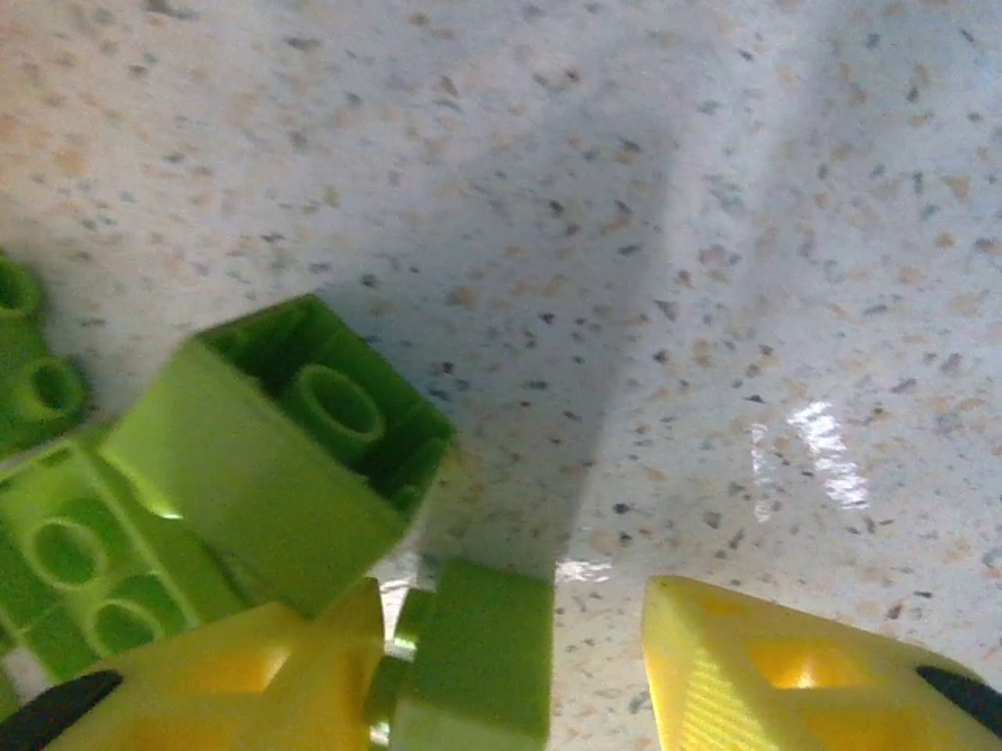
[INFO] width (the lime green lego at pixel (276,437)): 0.031 meters
